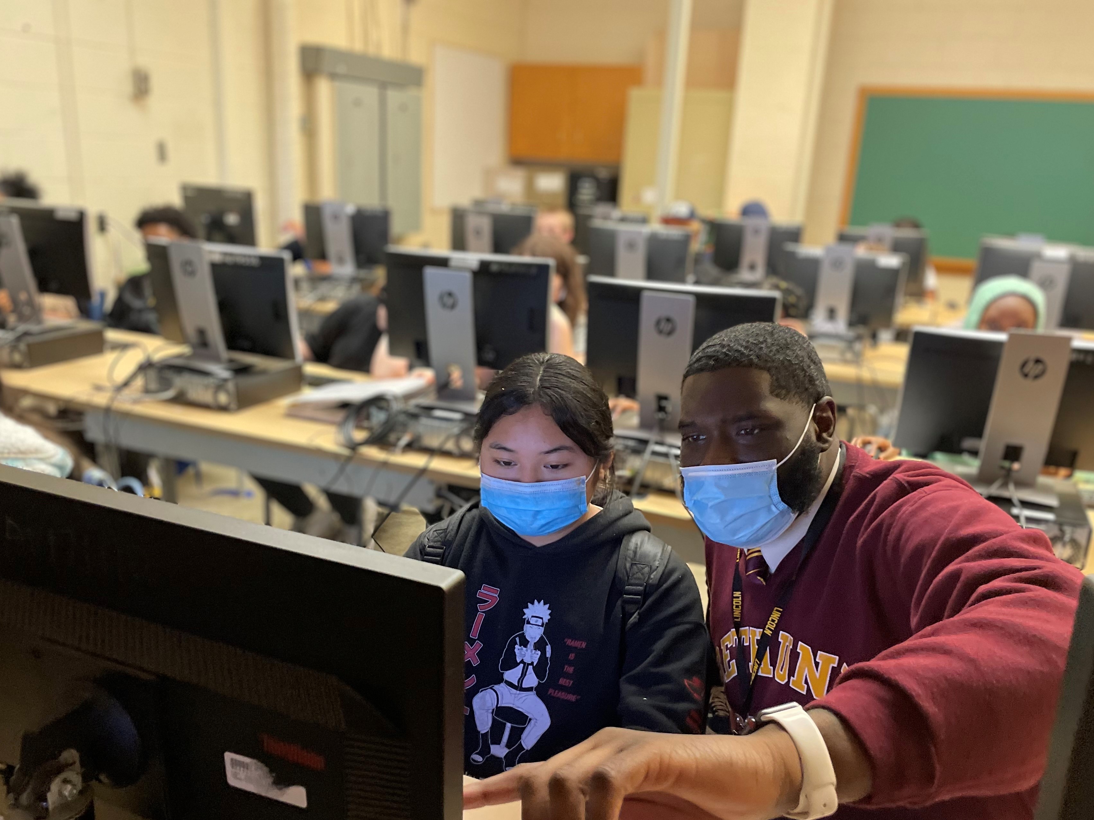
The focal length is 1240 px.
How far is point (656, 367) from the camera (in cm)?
284.6
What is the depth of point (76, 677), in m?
1.108
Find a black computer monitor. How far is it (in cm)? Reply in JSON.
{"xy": [969, 393], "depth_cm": 268.8}
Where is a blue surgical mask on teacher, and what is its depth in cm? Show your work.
Location: (739, 499)
Edges: (691, 515), (800, 447)
Size in pixels = √((800 − 691)² + (515 − 447)²) = 128 px
Real size ≈ 16.7 cm
Depth = focal length × real size ÷ size in pixels = 1240 × 16.7 ÷ 128 = 161.8 cm
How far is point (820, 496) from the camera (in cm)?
160.8
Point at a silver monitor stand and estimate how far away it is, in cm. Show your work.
Location: (1023, 415)
Edges: (1006, 497), (1040, 333)
Size in pixels = √((1040 − 1006)² + (497 − 333)²) = 167 px
Real size ≈ 35.1 cm
Depth = focal length × real size ÷ size in pixels = 1240 × 35.1 ÷ 167 = 260.6 cm
